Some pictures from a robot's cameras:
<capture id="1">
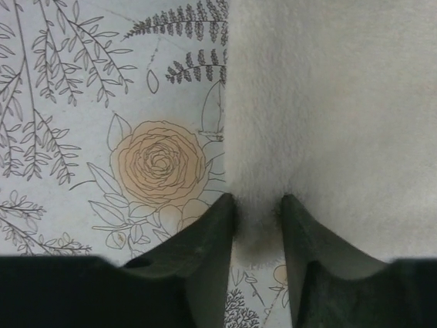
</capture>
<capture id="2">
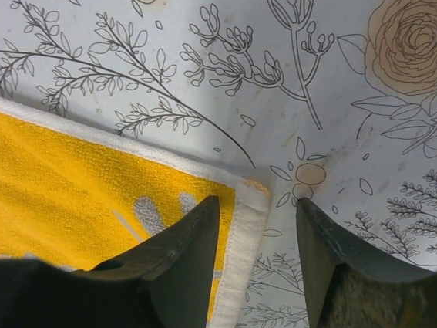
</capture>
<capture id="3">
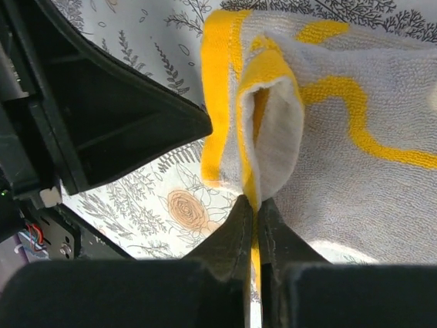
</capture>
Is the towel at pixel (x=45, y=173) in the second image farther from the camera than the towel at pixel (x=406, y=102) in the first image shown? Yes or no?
yes
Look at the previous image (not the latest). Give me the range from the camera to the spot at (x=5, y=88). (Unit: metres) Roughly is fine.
0.15
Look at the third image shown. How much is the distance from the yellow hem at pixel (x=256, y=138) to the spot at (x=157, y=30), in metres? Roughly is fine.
0.12
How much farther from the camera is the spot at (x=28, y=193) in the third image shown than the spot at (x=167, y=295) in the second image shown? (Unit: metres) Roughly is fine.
0.09
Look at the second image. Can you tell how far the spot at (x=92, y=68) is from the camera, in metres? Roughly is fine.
0.14
